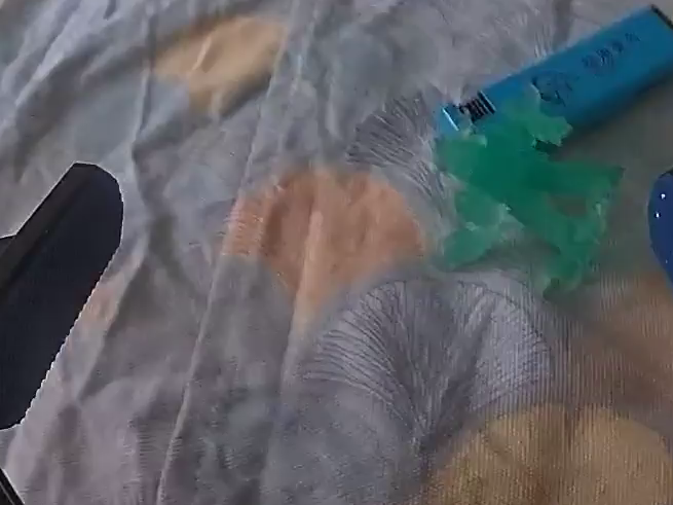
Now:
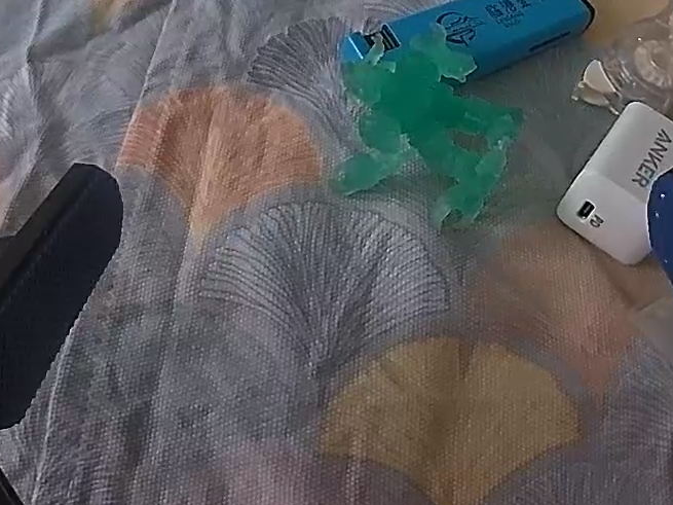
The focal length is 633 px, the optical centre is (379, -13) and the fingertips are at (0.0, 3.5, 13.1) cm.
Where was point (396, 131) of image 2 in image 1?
[493, 202]
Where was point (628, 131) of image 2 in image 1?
out of view
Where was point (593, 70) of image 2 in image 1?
out of view
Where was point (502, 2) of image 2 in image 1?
[599, 51]
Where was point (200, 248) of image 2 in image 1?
[305, 332]
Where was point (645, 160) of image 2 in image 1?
out of view
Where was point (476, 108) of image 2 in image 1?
[572, 171]
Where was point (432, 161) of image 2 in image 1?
[532, 229]
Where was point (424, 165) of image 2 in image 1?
[526, 233]
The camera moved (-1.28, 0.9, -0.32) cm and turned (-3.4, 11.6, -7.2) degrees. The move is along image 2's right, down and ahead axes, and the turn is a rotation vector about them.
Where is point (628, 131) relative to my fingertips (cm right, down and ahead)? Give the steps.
Match in image 1: out of view, so can't triangulate
Depth by eye: about 14.5 cm
Right of the camera: about 6.2 cm
Down from the camera: about 3.5 cm
From the fingertips = (right, down, depth) - fingertips = (6.2, 3.5, 14.5) - (0.0, 3.5, 13.1) = (6.2, 0.0, 1.4) cm
Between the fingers? no
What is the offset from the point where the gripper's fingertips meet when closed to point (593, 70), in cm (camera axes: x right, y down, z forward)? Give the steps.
Match in image 1: out of view, so can't triangulate
Depth by eye: about 18.0 cm
Right of the camera: about 6.4 cm
Down from the camera: about 2.5 cm
From the fingertips = (right, down, depth) - fingertips = (6.4, 2.5, 18.0) - (0.0, 3.5, 13.1) = (6.4, -1.0, 4.9) cm
Between the fingers? no
